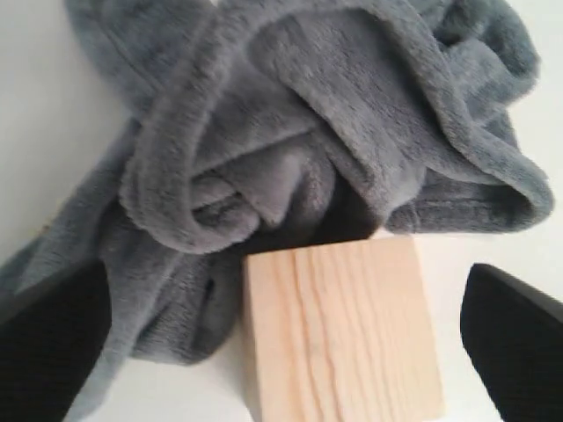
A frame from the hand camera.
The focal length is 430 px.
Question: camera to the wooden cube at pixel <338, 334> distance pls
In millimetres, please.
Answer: around 182 mm

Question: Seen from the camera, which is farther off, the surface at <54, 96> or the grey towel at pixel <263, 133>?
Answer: the surface at <54, 96>

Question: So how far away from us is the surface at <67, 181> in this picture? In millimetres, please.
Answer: around 261 mm

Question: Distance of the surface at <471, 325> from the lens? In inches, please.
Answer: around 4.5 in

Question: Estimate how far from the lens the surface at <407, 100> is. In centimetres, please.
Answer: around 22.4 cm

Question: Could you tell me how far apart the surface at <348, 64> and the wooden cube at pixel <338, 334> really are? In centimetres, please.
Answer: around 11.9 cm

